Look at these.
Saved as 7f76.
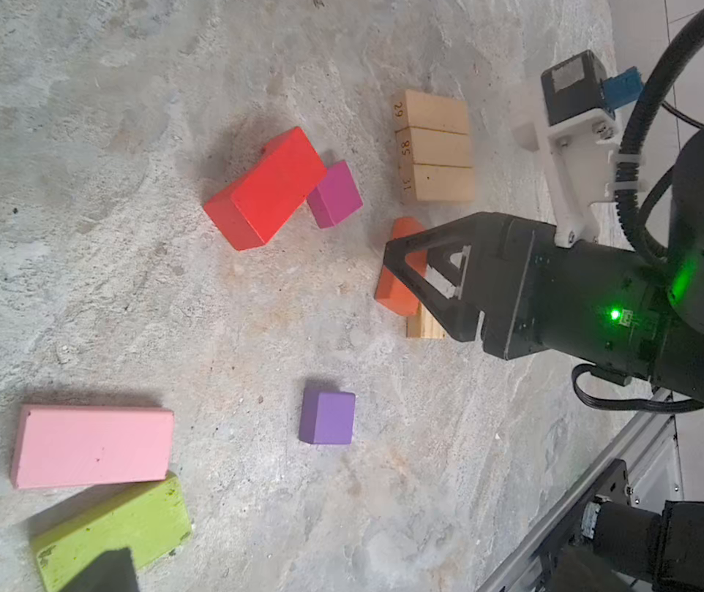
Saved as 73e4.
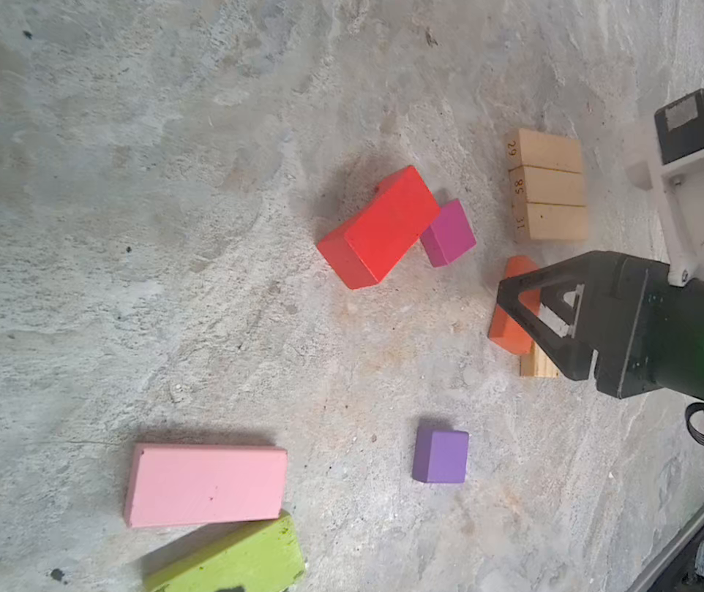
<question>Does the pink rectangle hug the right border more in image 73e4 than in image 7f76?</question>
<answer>Yes.</answer>
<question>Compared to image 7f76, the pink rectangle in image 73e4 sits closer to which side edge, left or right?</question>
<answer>Right.</answer>
